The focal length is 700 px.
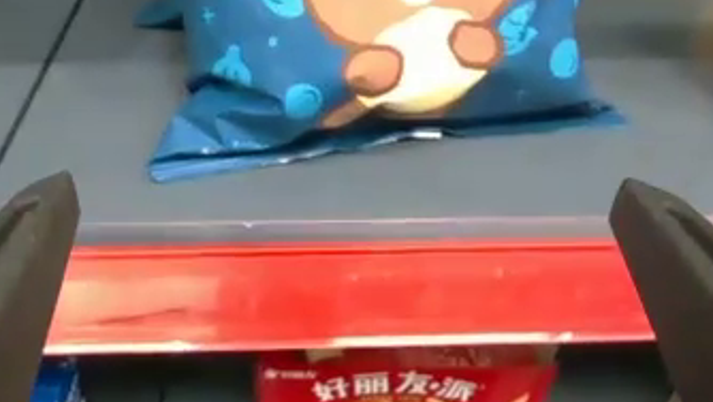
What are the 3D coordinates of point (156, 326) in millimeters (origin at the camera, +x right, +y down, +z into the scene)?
(-77, 48, 263)

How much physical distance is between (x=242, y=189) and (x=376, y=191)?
0.06 meters

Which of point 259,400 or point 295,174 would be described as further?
point 259,400

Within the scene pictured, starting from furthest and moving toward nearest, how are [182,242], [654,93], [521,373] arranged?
1. [521,373]
2. [654,93]
3. [182,242]

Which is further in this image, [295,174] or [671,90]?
[671,90]

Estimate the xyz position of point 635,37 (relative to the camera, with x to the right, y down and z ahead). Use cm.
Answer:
(16.7, -9.8, 43.9)

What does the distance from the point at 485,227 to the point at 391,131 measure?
71 mm

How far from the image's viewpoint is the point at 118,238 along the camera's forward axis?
0.26m

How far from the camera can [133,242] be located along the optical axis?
0.27 metres

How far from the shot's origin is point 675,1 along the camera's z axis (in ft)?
1.63

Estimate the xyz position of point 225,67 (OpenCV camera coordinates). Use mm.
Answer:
(-53, -53, 279)

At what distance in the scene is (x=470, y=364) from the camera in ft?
2.02

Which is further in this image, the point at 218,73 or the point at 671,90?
the point at 671,90

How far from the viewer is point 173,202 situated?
0.905ft

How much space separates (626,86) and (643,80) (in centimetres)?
1.5

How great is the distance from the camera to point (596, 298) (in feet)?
0.93

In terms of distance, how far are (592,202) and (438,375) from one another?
0.36 m

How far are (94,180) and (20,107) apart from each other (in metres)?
0.07

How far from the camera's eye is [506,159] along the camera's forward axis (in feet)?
1.04

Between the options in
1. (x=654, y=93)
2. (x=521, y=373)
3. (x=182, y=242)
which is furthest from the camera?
(x=521, y=373)

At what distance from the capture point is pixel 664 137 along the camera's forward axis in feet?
1.12

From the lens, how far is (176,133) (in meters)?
0.29

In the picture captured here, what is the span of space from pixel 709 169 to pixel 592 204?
0.07 metres
